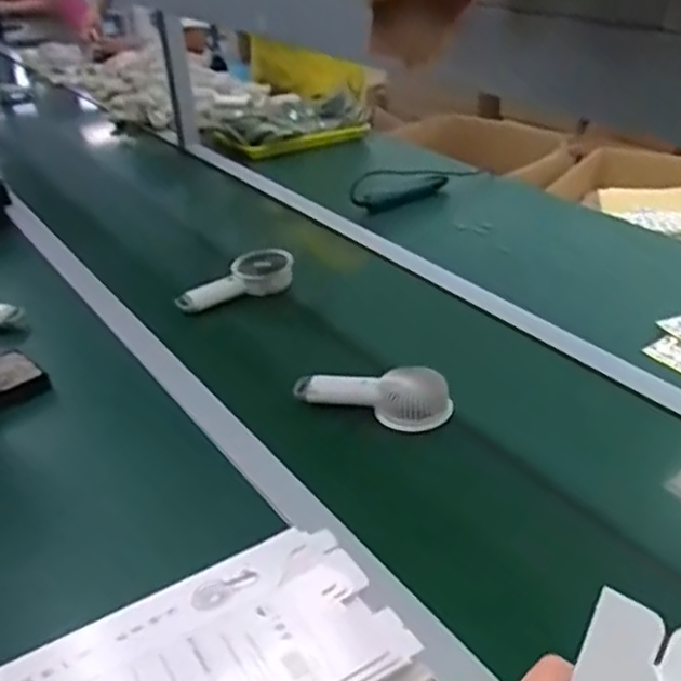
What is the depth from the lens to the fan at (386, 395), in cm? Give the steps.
Edges: (298, 399), (452, 400)
Physical size across the line of sight ≈ 18.2 cm
Size in the image = √((452 − 298)² + (400 − 399)²) = 154 px
Focal length ≈ 770 px
Distance from the camera = focal length × physical size ÷ size in the image = 770 × 18.2 ÷ 154 = 91.0 cm
